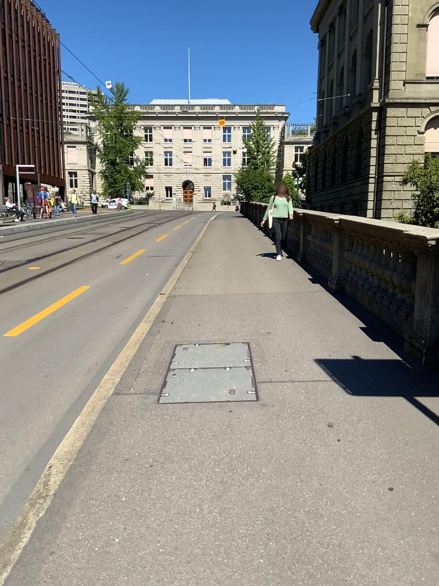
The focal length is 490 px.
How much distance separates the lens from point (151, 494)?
2342 mm

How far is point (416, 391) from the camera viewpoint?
11.4 feet

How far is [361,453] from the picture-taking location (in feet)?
8.70

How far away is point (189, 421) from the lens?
3.11 meters

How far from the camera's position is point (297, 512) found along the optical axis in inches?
85.5

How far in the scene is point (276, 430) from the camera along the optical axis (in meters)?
2.95

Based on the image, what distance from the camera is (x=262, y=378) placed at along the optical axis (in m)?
3.81

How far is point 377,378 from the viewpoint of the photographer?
3.78 metres

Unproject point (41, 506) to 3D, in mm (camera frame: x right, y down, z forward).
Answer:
(-846, 1011, 2293)

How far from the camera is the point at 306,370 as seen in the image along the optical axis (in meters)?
3.95

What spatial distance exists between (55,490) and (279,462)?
115 cm

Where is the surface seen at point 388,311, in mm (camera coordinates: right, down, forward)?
(1713, 204, 4949)

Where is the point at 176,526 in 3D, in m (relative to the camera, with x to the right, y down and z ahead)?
(-0.19, 1.02, 2.11)

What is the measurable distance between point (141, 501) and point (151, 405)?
3.61 feet

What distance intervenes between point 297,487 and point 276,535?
36 centimetres

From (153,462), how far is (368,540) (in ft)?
3.82
